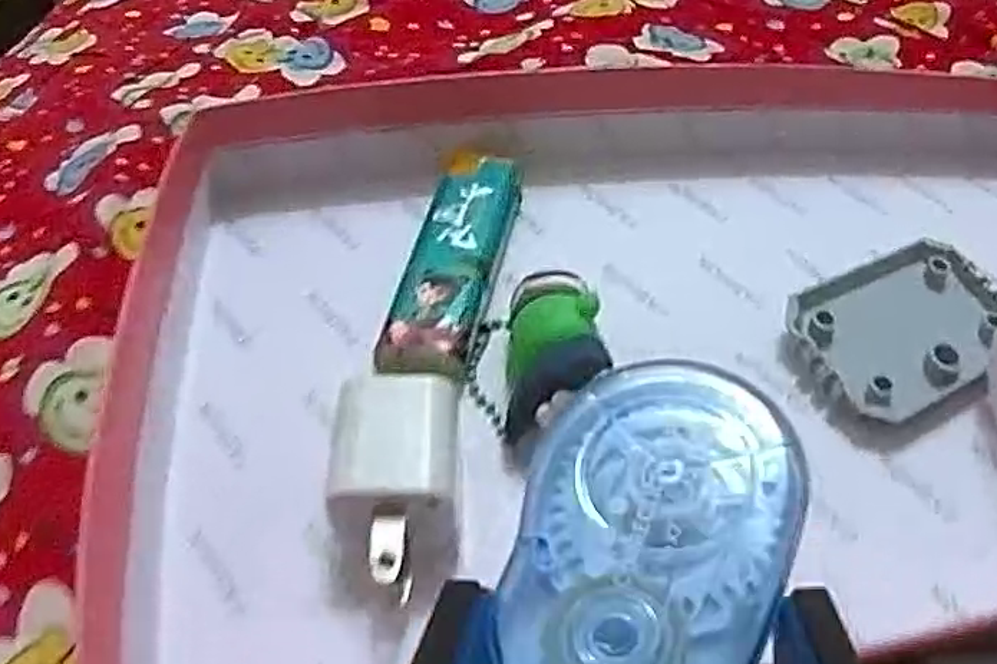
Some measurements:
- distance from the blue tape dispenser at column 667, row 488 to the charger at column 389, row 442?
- 6.8 cm
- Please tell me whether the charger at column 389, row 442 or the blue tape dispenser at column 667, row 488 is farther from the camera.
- the charger
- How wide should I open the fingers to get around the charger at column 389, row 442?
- 2.5 cm
